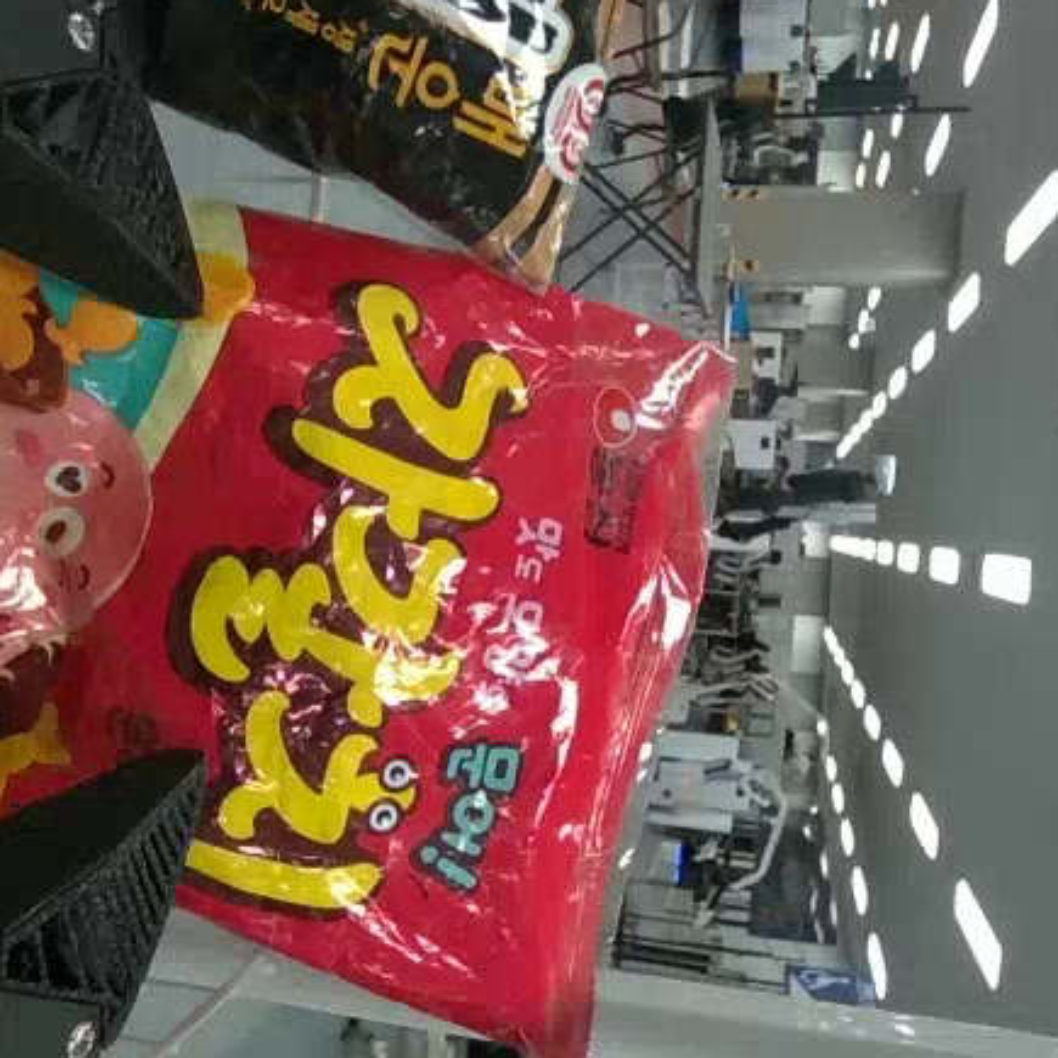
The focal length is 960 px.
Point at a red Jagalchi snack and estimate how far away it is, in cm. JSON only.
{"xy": [409, 594], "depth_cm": 19.7}
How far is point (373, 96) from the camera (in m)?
0.20
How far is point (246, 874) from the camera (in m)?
0.19
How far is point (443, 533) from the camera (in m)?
0.20
